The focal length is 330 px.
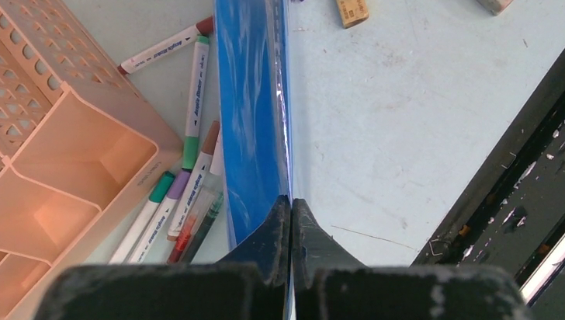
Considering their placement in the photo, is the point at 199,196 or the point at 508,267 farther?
the point at 199,196

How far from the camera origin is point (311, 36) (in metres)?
0.292

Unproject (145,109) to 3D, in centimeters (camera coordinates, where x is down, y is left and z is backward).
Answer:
(-4.7, 12.8, -31.8)

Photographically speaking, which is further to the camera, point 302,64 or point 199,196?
point 199,196

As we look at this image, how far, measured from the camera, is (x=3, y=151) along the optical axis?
0.887 ft

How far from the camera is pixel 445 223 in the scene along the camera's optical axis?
266 mm

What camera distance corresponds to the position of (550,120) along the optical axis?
0.799 ft

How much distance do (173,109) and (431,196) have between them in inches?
9.81

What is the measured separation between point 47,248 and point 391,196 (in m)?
0.326

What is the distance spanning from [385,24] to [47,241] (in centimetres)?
37.3

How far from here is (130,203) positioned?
32.9 cm

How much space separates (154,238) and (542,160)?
1.134 feet

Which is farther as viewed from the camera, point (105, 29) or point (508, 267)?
point (105, 29)

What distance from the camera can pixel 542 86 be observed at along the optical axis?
0.246m

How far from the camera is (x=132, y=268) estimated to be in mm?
35

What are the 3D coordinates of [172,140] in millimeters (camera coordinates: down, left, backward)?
(-17, 101, -312)

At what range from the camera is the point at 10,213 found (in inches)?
12.27

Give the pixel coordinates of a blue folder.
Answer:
(250,93)
